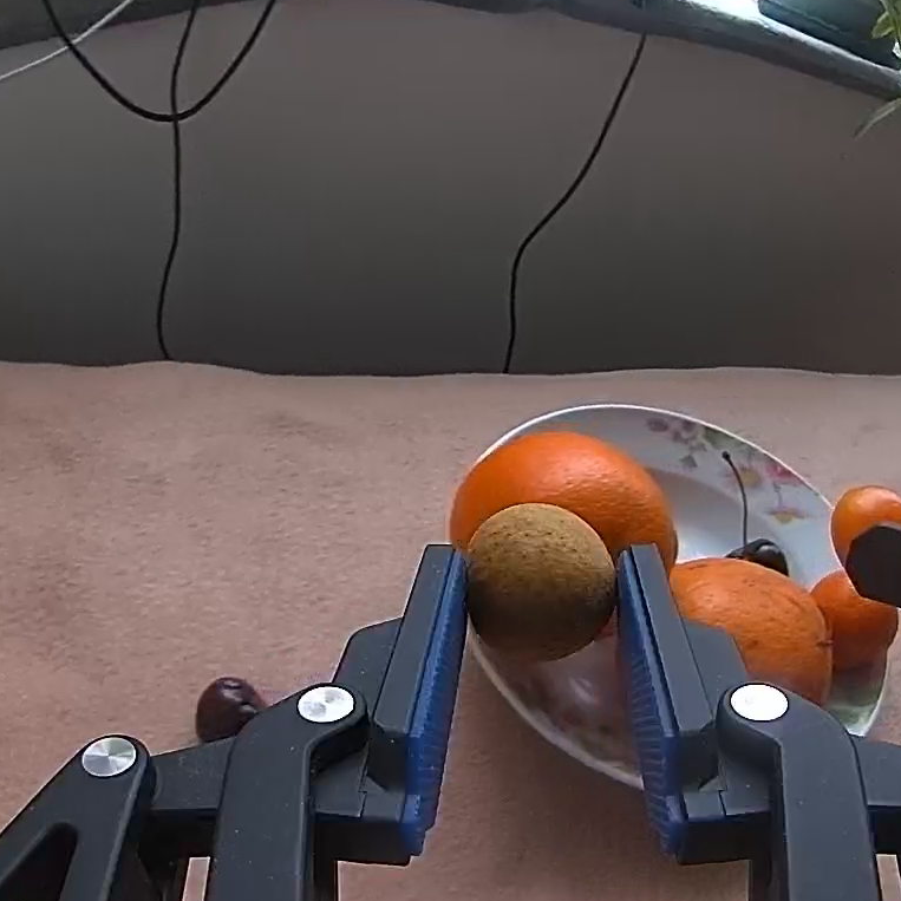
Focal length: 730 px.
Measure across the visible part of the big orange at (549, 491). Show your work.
True size ≈ 6.1 cm
Endpoints: (460, 485), (664, 501)
Size in pixels = √((664 − 460)² + (501 − 485)²) = 205 px
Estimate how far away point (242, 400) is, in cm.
30.4
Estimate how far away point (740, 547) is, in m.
0.293
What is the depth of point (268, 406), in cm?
30.6
